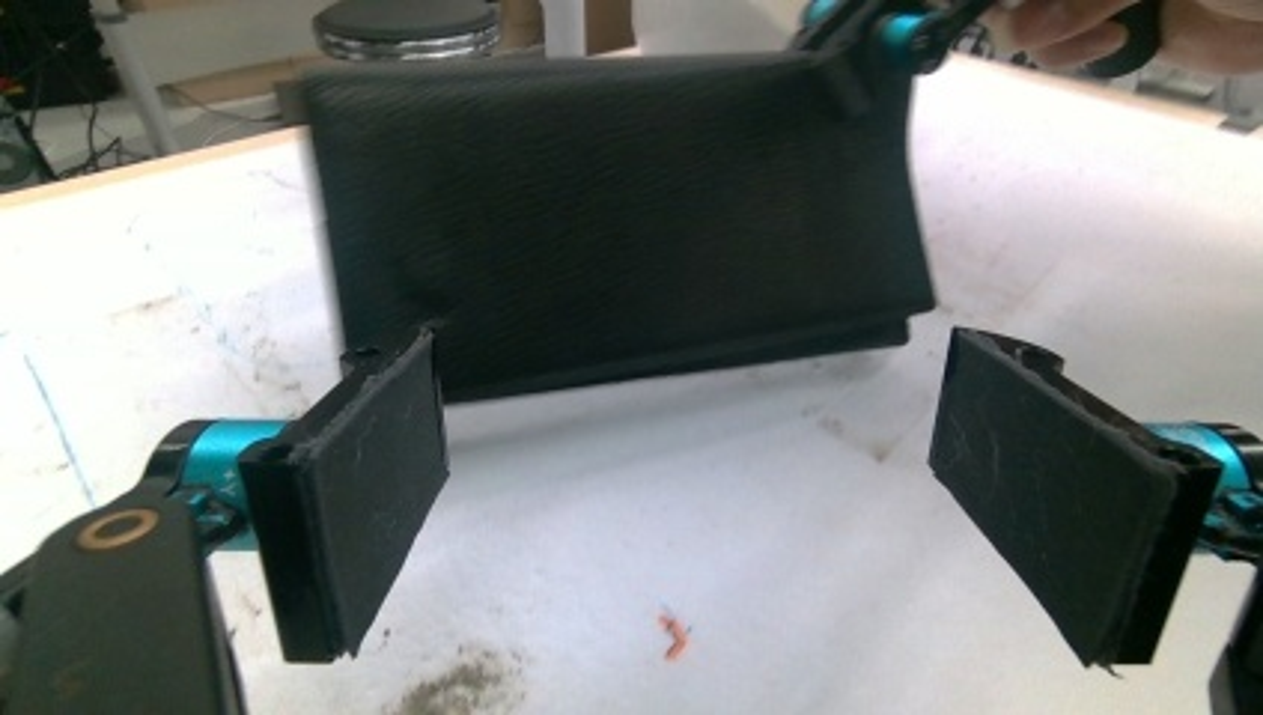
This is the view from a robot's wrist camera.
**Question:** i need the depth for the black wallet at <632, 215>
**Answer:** 19.4 cm

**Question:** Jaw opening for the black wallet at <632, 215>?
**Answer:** 9.4 cm

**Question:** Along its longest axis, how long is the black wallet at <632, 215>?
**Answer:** 18.3 cm

